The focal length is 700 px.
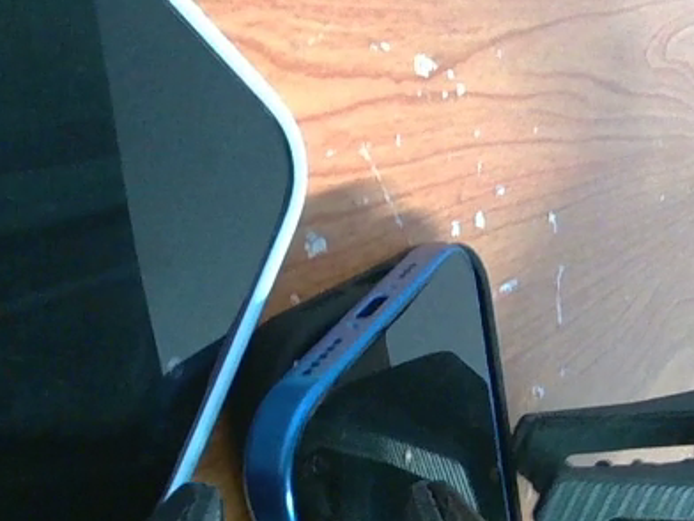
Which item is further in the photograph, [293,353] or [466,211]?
[466,211]

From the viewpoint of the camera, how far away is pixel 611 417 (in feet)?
0.604

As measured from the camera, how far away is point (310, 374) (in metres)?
0.108

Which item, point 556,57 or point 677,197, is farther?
point 677,197

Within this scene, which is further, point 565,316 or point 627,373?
point 627,373

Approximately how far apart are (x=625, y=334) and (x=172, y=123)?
0.227 m

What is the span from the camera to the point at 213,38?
99 mm

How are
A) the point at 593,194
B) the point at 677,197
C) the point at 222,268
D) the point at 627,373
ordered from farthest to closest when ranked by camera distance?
the point at 677,197
the point at 627,373
the point at 593,194
the point at 222,268

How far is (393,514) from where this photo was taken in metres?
0.122

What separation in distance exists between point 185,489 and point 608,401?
0.208 metres

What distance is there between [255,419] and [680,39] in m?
0.306

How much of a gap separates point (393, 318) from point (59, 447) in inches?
2.44

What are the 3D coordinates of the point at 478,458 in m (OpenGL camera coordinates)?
(0.029, -0.043, -0.153)

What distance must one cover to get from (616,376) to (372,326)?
17.9 centimetres

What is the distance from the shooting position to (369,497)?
11.6 cm

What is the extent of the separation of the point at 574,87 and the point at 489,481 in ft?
0.444

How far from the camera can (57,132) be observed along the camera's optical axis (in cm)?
8.1

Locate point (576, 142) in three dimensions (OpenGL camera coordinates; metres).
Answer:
(0.075, 0.039, -0.233)

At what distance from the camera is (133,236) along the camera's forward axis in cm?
8.9

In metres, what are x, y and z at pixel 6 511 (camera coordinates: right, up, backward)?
(-0.039, -0.028, -0.075)

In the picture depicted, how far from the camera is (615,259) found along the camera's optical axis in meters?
0.263

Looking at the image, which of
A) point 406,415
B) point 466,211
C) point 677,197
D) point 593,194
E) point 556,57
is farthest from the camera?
point 677,197

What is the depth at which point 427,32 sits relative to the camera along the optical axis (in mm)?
164
